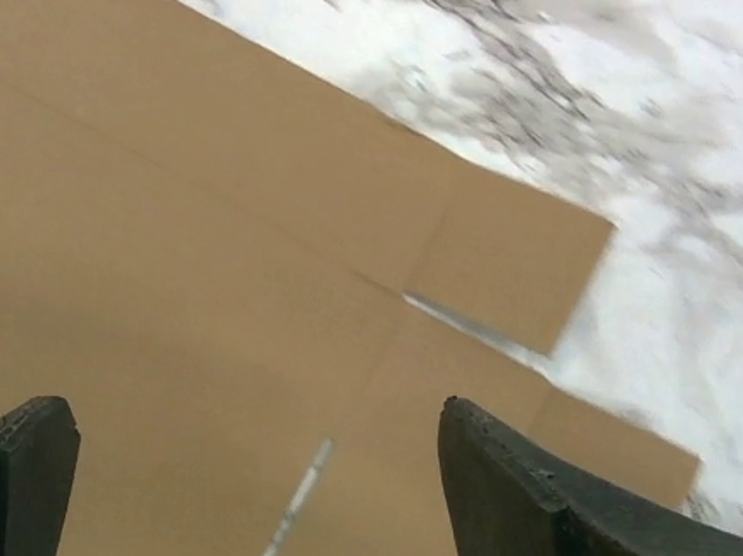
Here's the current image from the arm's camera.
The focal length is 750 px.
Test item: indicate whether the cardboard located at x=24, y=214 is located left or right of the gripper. For the cardboard located at x=24, y=214, it's left.
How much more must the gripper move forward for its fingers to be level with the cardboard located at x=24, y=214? I'd say 0.134 m.
